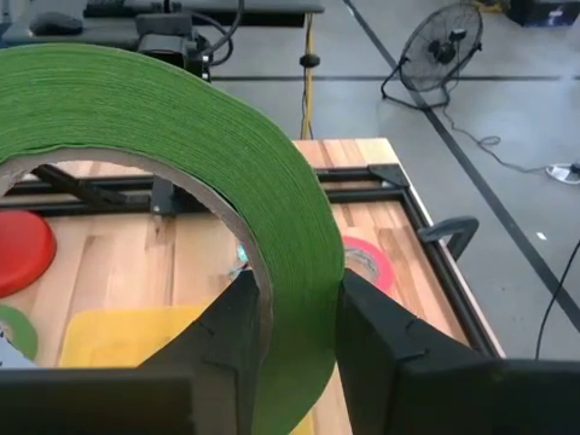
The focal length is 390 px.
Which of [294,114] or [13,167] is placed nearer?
[13,167]

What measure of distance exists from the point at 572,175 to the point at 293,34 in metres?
2.259

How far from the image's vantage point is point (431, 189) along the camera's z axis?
6.907 ft

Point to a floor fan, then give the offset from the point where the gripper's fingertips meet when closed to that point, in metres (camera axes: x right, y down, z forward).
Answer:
[441,54], offset (0.943, -1.038, 2.432)

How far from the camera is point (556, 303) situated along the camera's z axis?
1673mm

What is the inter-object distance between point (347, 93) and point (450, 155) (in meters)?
0.828

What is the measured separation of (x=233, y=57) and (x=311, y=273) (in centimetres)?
313.4

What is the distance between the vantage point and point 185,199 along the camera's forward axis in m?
0.630

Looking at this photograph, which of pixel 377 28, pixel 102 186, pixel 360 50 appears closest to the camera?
pixel 102 186

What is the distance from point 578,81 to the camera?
10.242 ft

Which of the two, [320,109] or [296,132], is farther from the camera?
[320,109]

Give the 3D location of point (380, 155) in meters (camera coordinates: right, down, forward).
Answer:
(0.174, -0.122, 0.787)

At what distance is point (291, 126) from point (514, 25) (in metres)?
2.807

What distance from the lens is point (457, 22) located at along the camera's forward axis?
7.889ft

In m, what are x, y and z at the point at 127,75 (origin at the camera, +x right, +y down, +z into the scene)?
(-0.034, -0.029, 0.078)

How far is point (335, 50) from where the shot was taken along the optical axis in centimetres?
320.7

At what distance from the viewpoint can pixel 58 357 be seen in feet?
1.487

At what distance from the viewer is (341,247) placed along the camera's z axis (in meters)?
0.096
